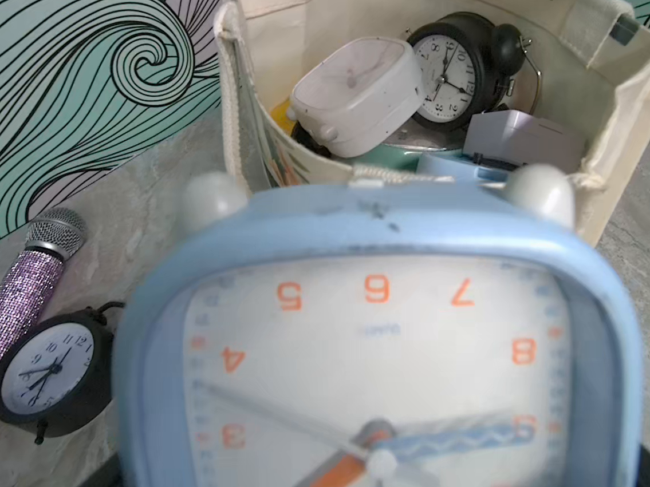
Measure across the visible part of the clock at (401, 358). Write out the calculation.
Actual size ≈ 8.0 cm
Edge pixels: (114, 358), (641, 358)
Apparent size = 641 - 114 = 527 px
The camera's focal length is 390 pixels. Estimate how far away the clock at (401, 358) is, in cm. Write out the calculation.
Depth = focal length * actual size / apparent size = 390 * 8.0 / 527 = 5.9 cm
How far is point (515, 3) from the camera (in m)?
0.294
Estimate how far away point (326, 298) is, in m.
0.062
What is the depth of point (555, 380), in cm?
6.6
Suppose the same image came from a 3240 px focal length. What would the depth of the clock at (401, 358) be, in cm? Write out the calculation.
Depth = focal length * actual size / apparent size = 3240 * 8.0 / 527 = 49.2 cm
